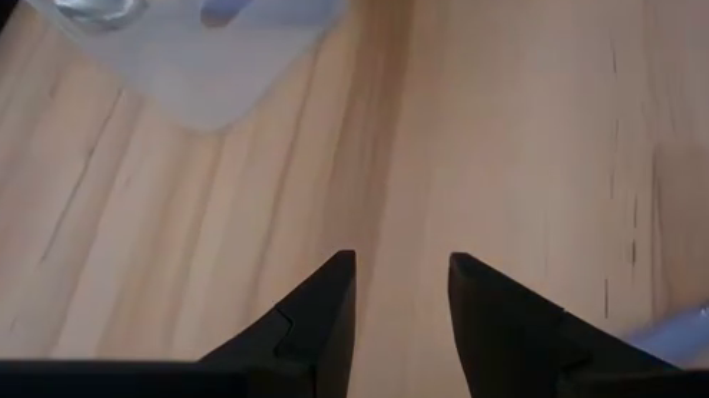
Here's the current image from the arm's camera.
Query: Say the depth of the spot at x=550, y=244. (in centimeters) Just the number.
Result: 18.1
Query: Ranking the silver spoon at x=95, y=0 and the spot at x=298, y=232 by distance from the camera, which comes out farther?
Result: silver spoon at x=95, y=0
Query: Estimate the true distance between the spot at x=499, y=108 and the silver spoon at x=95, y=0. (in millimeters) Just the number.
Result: 247
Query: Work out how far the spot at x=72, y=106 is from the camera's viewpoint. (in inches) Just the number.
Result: 10.5
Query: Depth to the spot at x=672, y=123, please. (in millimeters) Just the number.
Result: 189
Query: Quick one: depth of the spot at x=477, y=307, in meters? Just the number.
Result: 0.086
